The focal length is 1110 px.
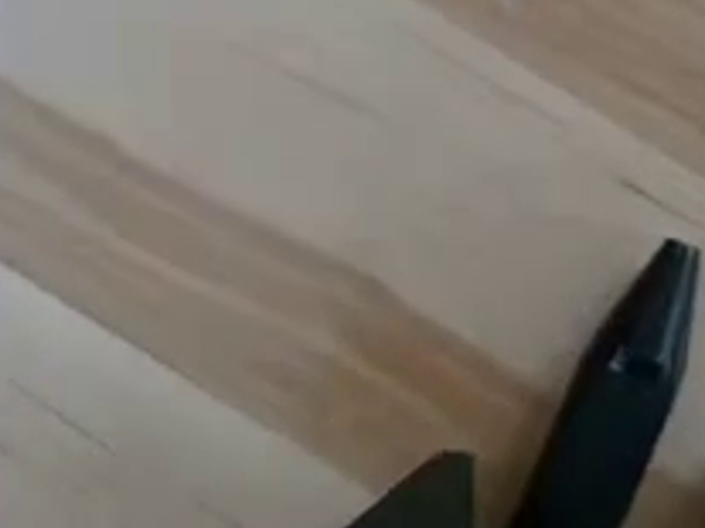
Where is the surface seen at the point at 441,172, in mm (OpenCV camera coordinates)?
(8, -8, 93)

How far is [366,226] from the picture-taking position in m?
0.094

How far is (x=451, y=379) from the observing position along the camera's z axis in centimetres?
9.4

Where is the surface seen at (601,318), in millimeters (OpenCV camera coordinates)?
(21, 5, 92)

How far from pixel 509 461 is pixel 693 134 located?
32 millimetres

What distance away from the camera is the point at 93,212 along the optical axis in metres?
0.098

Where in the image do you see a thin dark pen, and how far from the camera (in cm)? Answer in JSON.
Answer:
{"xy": [631, 376], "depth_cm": 9.0}

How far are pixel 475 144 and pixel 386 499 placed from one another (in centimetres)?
3.0

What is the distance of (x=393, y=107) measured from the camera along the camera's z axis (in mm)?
93

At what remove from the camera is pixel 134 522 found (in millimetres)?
99

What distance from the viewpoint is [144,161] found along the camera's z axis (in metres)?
0.097

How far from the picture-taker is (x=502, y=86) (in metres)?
0.092

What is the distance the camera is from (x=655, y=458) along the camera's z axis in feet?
0.302

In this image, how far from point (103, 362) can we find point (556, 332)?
0.039 metres
